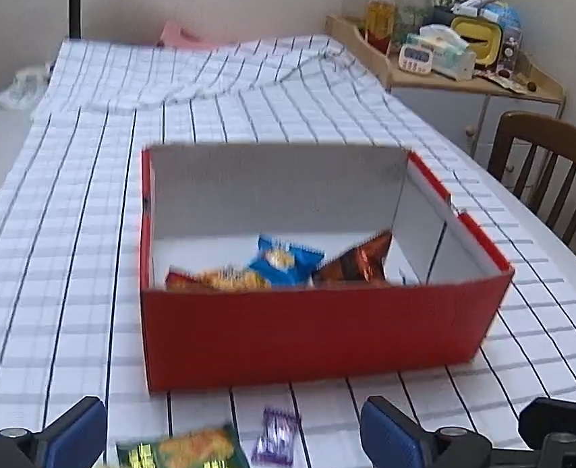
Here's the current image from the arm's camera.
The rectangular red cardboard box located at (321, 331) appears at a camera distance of 34.6 cm.
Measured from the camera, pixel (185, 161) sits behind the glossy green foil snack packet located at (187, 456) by 17.3 cm.
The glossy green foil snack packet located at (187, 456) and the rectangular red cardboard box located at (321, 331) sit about 12.5 cm from each other.
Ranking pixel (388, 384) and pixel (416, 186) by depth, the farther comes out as pixel (416, 186).
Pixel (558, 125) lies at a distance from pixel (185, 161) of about 91.2 cm.
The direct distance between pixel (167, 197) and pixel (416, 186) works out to 25.5 cm.
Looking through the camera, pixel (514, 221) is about 65.5 cm away.
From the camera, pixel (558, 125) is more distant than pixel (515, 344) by 56.0 cm.
